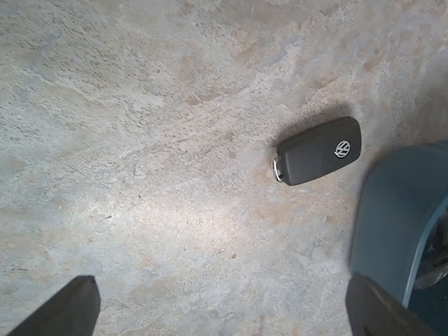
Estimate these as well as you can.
side shift to align with the dark teal storage box at (395, 205): 4.8 inches to the right
lateral move to align with the black car key at (319, 150): 2.6 inches to the right
